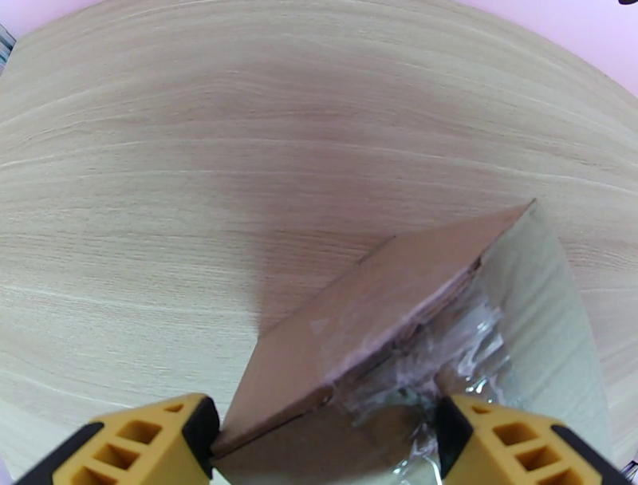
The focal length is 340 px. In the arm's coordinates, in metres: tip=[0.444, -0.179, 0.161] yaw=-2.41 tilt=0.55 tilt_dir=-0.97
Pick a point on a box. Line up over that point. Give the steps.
Box: at (326, 410)
Going straight down, the gripper lands at: (331, 411)
Gap right in the image ≈ -0.002 m
Gap up in the image ≈ 0.006 m
Image right, in the arm's axes = (cos(yaw), sin(yaw)) = (cos(-2.41), sin(-2.41)) = (-0.744, -0.668)
Image up, in the arm's axes = (-sin(yaw), cos(yaw)) = (0.668, -0.744)
Move = gap right × image right + gap up × image up = -0.002 × (-0.744, -0.668) + 0.006 × (0.668, -0.744) = (0.005, -0.003) m
New position = tip + move = (0.444, -0.179) + (0.005, -0.003) = (0.449, -0.182) m
Distance to move = √(0.005² + (-0.003)²) = 0.006 m
Lined up to begin with (within 0.02 m)? 0.006 < 0.02, so yes
